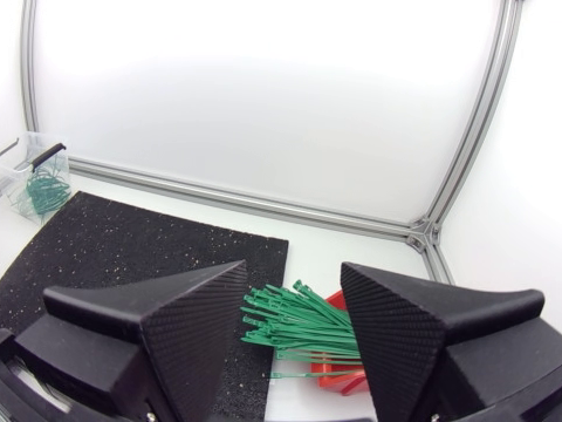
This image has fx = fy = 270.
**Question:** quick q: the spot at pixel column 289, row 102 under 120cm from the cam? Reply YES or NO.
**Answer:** YES.

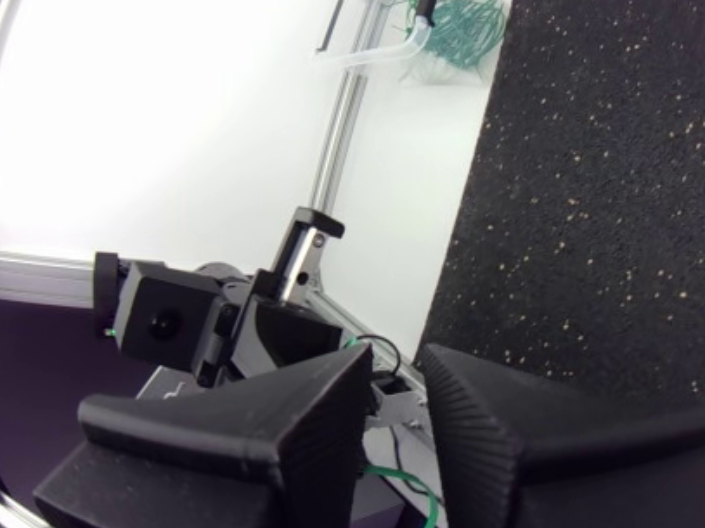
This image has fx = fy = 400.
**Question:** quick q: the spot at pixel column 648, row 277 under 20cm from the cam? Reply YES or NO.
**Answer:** NO.

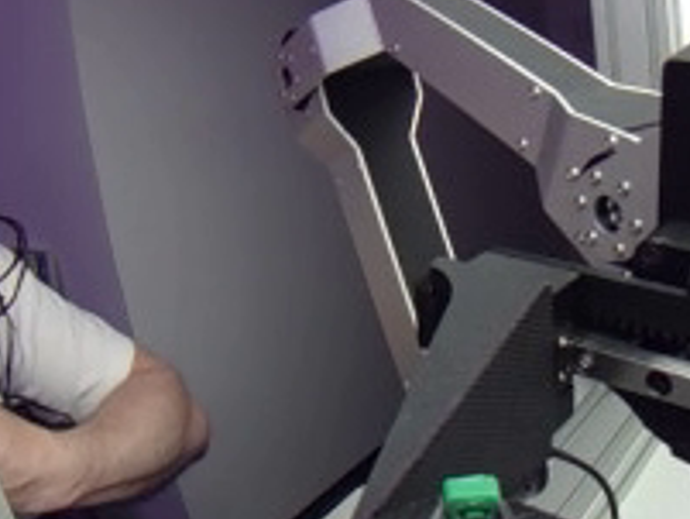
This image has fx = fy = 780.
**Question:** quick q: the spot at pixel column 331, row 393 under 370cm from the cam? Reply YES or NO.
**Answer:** YES.

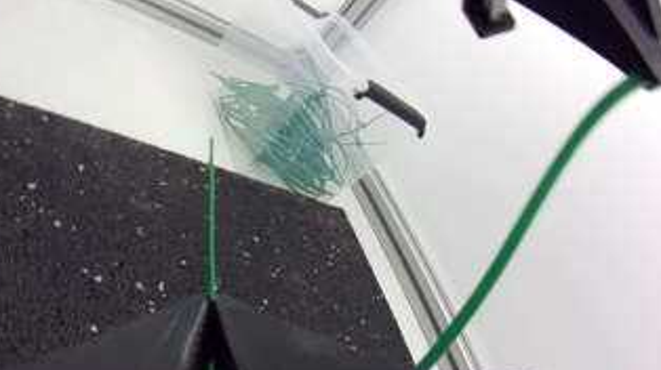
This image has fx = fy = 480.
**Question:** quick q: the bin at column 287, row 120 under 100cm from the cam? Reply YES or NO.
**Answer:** YES.

